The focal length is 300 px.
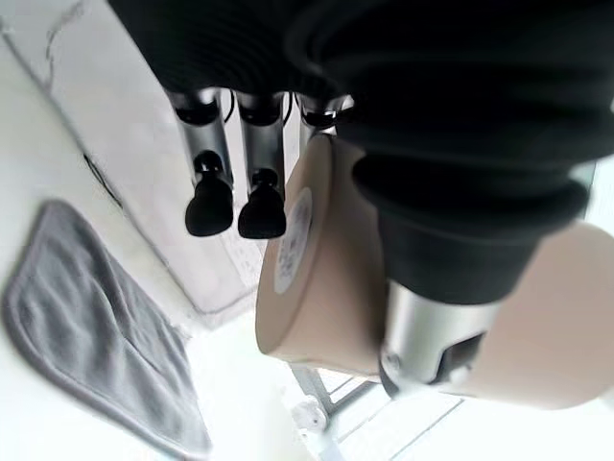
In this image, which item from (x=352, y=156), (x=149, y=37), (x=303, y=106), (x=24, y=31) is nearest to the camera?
(x=149, y=37)

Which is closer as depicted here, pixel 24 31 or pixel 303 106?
pixel 303 106

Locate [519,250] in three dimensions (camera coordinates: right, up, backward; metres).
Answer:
(0.044, -0.001, -0.063)

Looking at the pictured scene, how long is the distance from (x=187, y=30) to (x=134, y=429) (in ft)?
0.905

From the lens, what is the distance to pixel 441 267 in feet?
0.215

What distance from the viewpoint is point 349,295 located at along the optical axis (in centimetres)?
9.4

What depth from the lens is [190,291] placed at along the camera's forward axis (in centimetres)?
76.6

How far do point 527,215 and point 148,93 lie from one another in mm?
706

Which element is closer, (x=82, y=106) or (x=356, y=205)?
(x=356, y=205)

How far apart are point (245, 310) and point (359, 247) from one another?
81.7 centimetres

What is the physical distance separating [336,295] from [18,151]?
0.397 metres

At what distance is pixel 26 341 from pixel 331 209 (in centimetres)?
20.6

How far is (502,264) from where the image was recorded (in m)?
0.064

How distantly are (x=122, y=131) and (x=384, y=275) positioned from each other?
0.676 metres

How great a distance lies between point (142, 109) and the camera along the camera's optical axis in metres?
0.593

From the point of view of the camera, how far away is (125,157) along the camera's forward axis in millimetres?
607

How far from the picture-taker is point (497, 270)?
0.214ft

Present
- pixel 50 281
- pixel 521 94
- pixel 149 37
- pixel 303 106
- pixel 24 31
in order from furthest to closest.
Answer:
pixel 24 31, pixel 50 281, pixel 303 106, pixel 149 37, pixel 521 94

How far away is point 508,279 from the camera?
0.226ft

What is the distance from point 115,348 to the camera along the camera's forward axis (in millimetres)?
262

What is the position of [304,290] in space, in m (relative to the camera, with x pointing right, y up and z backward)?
(-0.002, -0.014, -0.096)

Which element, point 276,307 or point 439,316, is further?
point 276,307

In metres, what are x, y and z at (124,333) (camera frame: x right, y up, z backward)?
(-0.181, -0.085, -0.291)
